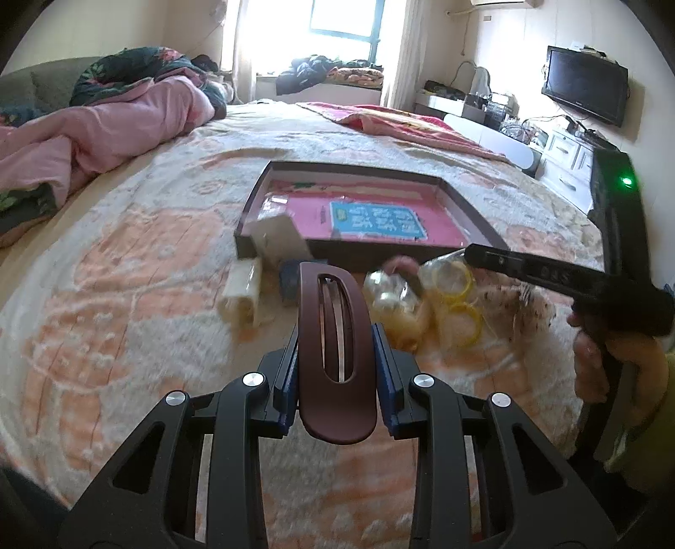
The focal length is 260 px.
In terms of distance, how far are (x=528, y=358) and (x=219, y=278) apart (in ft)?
0.974

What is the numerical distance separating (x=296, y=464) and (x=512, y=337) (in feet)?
0.672

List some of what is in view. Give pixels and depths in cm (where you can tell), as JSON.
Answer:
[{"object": "TV", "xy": [586, 85]}, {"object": "long brown hair clip", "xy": [335, 405], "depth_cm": 8.1}, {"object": "shallow dark box", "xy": [252, 202], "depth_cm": 29.1}, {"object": "small white box", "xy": [280, 238], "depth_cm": 20.2}]

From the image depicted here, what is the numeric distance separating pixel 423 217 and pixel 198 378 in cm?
34.5

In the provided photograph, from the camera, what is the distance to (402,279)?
0.687 ft

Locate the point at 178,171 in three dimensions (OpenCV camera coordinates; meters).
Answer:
(-0.323, -0.200, 0.434)

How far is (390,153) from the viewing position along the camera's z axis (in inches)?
24.94

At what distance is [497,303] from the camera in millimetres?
200

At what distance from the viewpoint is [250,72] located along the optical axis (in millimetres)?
1899

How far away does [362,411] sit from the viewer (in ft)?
0.264

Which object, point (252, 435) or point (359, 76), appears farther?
point (359, 76)

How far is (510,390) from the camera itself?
15.8 centimetres

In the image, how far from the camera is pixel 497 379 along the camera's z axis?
0.540 feet

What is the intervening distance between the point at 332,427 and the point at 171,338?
154mm

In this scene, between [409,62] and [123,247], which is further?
[409,62]

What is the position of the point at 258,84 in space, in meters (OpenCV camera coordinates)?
(-0.819, -1.939, 2.134)

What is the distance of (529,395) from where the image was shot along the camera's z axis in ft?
0.505

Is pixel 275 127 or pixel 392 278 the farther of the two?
pixel 275 127
